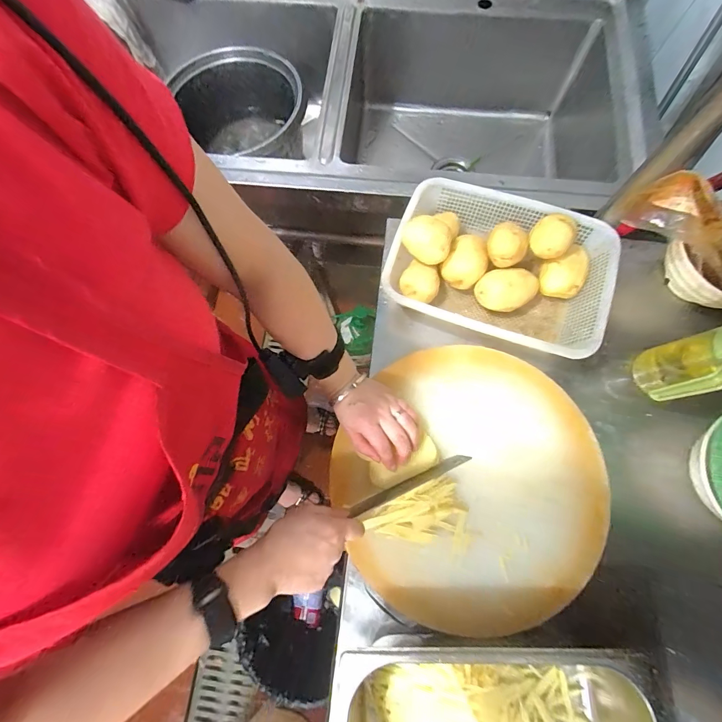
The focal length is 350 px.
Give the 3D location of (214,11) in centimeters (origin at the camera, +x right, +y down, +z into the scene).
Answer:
(-35.7, -85.1, 85.2)

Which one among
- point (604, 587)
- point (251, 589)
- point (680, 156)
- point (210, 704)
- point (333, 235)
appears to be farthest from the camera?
point (210, 704)

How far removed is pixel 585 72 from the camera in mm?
851

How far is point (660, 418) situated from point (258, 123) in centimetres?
115.5

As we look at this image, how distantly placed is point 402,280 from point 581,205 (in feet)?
1.173

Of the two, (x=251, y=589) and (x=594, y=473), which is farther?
(x=594, y=473)

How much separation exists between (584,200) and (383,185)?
0.345 m

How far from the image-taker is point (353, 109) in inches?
44.96

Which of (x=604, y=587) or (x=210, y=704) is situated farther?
(x=210, y=704)

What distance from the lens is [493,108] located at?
3.441ft

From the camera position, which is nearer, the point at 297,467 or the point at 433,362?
the point at 433,362

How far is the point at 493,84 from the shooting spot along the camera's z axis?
99.7cm

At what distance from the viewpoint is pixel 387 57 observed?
1.054 metres

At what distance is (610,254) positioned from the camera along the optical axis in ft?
1.649

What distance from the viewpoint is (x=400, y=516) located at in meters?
0.446

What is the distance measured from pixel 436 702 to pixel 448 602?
10.5 cm

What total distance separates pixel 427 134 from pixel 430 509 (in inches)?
42.59

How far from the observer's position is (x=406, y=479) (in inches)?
17.90

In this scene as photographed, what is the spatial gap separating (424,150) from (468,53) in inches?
9.49

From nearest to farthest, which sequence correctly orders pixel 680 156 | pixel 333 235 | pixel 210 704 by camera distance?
pixel 680 156 → pixel 333 235 → pixel 210 704

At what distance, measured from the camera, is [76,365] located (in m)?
0.157

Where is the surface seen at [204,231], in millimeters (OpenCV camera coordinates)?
(-111, -92, 249)

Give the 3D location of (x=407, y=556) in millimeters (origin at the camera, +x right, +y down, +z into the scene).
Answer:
(58, 243, 435)
